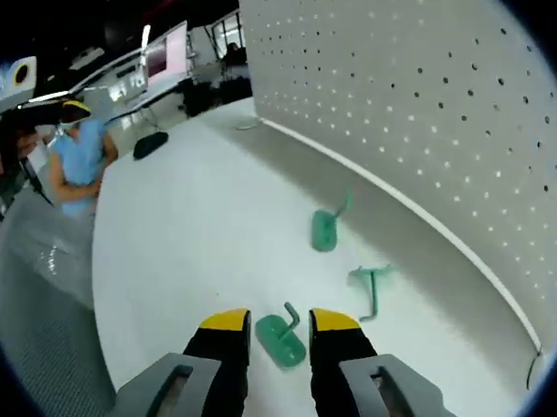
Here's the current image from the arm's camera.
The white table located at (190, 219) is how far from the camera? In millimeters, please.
218

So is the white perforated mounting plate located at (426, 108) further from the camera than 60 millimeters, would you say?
Yes

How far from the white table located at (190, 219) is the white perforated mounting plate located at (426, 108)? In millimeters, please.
276

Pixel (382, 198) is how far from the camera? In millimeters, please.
213

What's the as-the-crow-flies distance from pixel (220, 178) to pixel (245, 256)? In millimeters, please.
132

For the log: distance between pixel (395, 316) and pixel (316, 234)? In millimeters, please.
105

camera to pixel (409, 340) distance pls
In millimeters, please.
106

